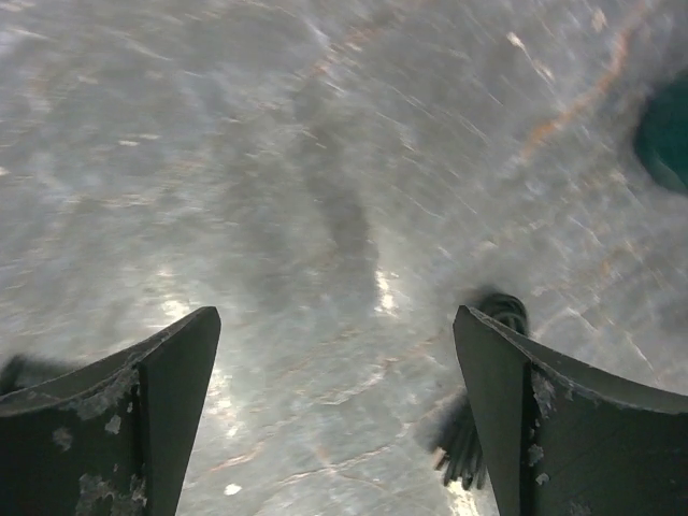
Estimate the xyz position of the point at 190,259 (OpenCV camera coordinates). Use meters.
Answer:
(-0.077, 0.000, 0.214)

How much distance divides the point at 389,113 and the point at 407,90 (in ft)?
0.049

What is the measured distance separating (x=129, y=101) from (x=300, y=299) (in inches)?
5.03

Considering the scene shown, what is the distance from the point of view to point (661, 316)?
0.829 ft

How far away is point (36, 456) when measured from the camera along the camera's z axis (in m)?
0.060

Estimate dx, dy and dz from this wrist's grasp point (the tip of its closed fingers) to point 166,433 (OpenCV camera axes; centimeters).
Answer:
(-4.2, 2.3, -4.5)

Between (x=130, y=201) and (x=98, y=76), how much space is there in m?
0.059

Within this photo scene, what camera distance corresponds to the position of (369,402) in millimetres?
237

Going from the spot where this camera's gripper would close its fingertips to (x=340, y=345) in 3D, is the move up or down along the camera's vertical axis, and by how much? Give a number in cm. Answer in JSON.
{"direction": "down", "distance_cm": 2.6}

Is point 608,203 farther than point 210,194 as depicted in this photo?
Yes

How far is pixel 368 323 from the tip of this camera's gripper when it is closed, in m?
0.084

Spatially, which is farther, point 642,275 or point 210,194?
point 642,275

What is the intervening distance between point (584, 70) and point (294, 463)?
0.884ft

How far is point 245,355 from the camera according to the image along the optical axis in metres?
0.225

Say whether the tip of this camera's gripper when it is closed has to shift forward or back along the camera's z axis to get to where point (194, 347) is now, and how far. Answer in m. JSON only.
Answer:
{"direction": "back", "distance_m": 0.025}

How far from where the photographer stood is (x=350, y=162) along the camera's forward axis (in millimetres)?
217

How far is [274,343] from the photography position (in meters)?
0.226

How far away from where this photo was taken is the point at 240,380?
0.226 m

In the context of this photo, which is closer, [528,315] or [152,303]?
[152,303]

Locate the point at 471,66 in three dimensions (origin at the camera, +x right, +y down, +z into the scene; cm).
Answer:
(6.7, -10.0, 21.7)

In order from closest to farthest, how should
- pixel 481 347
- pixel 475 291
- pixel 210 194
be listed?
pixel 481 347 → pixel 210 194 → pixel 475 291

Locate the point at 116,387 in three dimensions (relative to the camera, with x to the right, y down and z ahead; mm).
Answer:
(-44, 25, 82)

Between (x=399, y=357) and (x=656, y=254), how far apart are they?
16.5 centimetres

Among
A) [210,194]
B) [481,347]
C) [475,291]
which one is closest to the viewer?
[481,347]

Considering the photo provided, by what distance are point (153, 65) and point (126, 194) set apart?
63mm

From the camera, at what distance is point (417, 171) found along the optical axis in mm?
221

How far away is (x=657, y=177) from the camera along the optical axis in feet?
0.772
